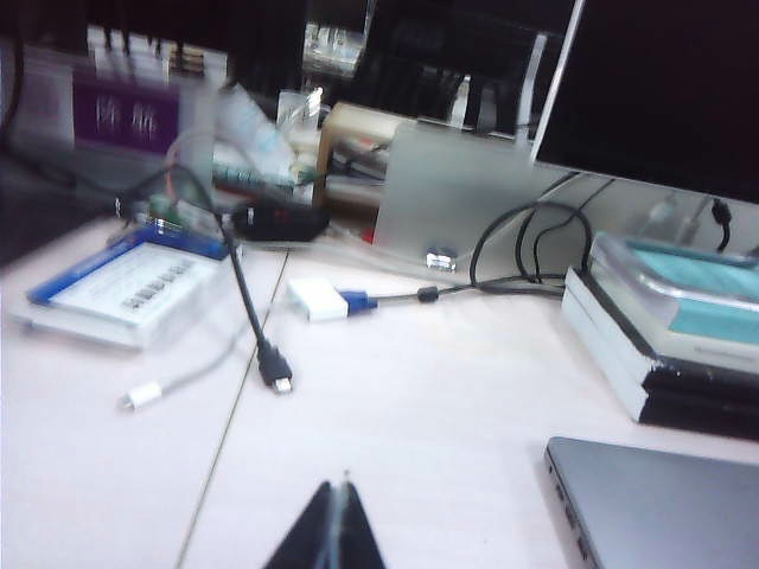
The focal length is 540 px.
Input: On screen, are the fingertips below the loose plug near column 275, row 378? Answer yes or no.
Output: Yes
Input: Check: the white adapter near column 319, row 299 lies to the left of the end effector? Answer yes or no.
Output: Yes
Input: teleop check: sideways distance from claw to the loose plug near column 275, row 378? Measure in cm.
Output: Left by 7.5 cm
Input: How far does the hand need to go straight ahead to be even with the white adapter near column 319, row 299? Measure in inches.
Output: About 14.5 in
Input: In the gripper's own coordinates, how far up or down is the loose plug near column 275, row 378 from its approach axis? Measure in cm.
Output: Down by 16.8 cm
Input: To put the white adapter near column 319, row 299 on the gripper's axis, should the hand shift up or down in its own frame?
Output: Down
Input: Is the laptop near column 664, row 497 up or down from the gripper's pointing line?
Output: Down
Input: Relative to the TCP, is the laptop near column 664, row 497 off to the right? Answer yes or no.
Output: Yes
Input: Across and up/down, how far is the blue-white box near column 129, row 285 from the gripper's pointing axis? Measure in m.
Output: Left by 0.205 m; down by 0.133 m
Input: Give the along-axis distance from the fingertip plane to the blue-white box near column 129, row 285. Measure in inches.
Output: About 12.5 in
